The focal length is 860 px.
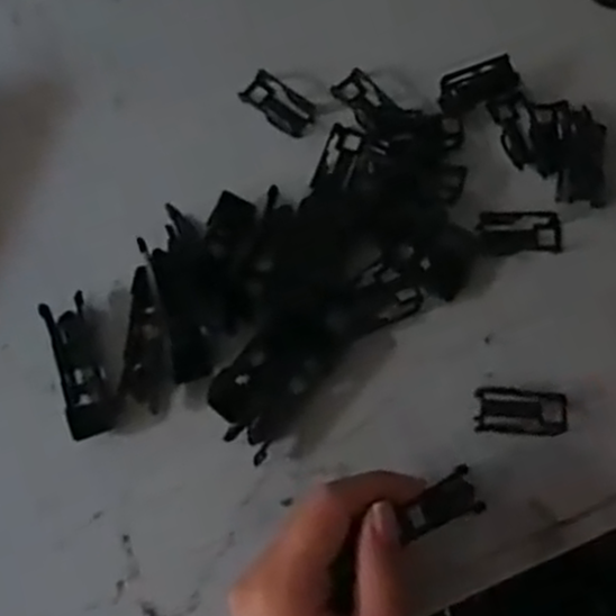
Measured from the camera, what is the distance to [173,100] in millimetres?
453

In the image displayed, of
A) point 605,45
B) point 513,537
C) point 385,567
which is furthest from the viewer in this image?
point 605,45

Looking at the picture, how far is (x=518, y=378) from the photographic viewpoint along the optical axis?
1.306 feet

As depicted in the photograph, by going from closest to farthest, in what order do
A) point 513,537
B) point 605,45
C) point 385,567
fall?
point 385,567 → point 513,537 → point 605,45

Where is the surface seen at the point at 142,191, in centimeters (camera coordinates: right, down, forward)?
(-8.3, -5.9, 43.8)

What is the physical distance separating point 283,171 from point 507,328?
0.440 feet

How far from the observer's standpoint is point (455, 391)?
0.399m

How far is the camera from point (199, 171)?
43.8 cm

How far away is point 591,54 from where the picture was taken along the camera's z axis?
43.2 centimetres

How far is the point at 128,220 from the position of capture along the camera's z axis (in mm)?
432

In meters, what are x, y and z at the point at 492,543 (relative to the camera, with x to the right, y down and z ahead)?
(0.080, 0.101, 0.383)

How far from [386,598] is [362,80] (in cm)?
25.0

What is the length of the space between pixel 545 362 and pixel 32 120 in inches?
11.37

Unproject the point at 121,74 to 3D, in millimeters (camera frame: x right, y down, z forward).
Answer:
(-99, -125, 458)

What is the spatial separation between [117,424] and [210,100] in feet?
0.560

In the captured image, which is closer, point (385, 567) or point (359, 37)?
point (385, 567)

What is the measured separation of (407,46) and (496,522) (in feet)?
0.818

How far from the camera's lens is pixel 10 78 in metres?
0.464

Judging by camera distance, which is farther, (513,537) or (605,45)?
(605,45)

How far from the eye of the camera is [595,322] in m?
0.398

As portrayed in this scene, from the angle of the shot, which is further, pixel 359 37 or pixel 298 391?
pixel 359 37

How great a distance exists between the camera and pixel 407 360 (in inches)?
15.89

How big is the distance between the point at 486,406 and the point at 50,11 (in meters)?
0.315
